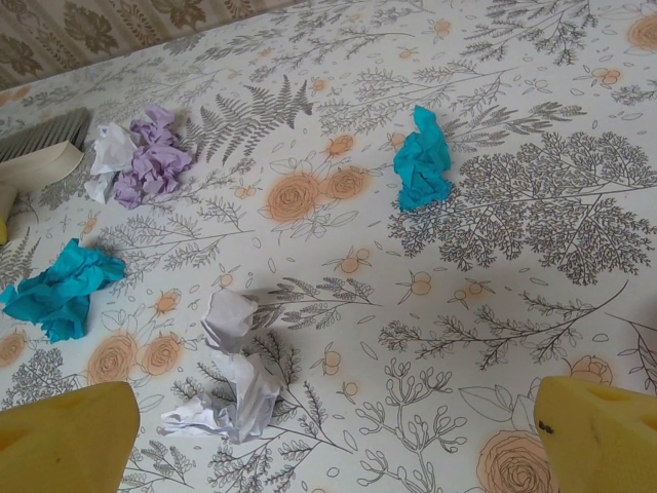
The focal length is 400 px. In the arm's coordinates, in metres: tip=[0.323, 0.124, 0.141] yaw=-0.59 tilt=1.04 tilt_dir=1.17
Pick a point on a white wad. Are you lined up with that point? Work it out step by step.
White wad: pixel (231, 375)
Going straight down, the gripper lands at: (415, 452)
Error right in the image ≈ -0.093 m
Error up in the image ≈ 0.040 m
Image right, in the arm's axes = (cos(yaw), sin(yaw)) = (cos(-0.59), sin(-0.59)) = (0.831, -0.556)
Image up, in the arm's axes = (-sin(yaw), cos(yaw)) = (0.556, 0.831)
Move = error right × image right + error up × image up = -0.093 × (0.831, -0.556) + 0.040 × (0.556, 0.831) = (-0.055, 0.085) m
Target = tip + move = (0.323, 0.124) + (-0.055, 0.085) = (0.268, 0.209) m
Distance to move = √((-0.055)² + 0.085²) = 0.101 m
Lined up (within 0.02 m)? 0.101 ≥ 0.02, so no
